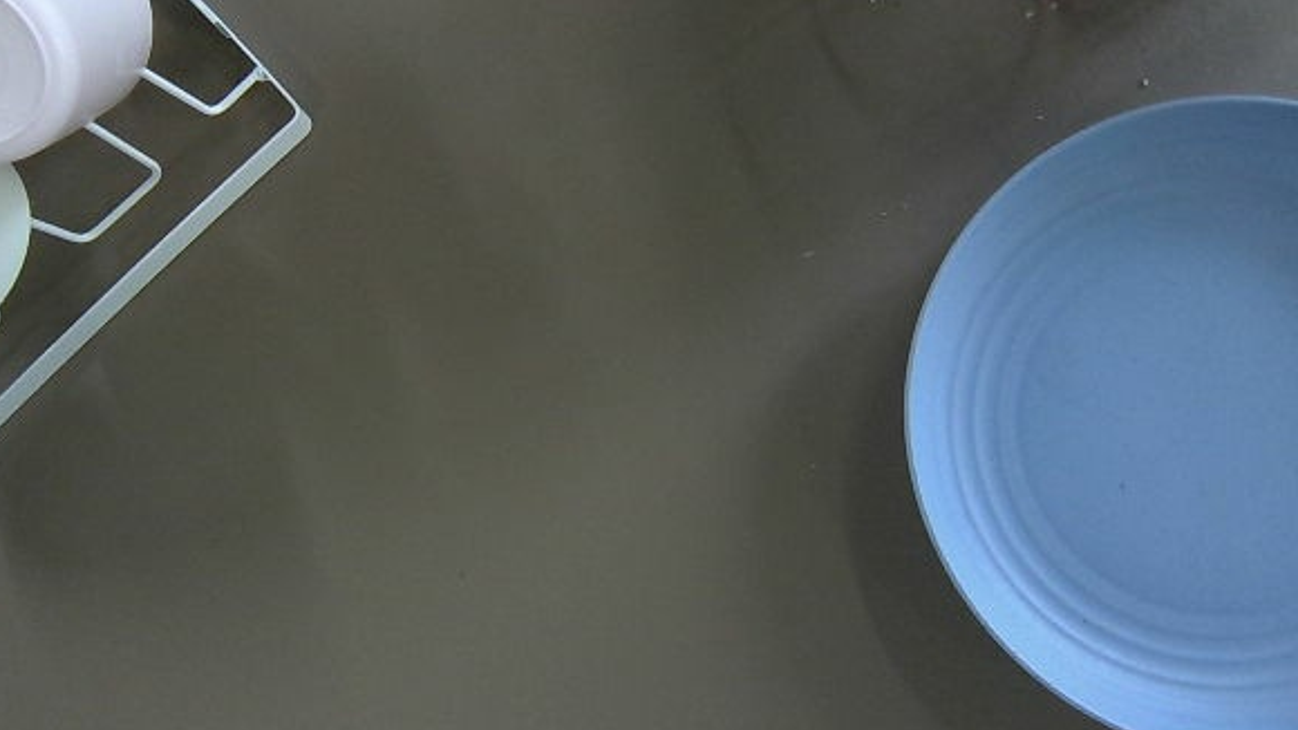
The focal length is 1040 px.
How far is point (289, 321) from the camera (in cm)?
41.1
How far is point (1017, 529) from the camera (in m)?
0.369
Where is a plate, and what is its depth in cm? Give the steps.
Pixel: (1102, 379)
Opposite edges: (1102, 124), (1102, 719)
Apparent span = 719 - 124 = 595 px
Real span ≈ 20.3 cm
Distance from the camera = focal length × real span / apparent span = 1040 × 20.3 / 595 = 35.5 cm
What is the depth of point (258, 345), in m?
0.412
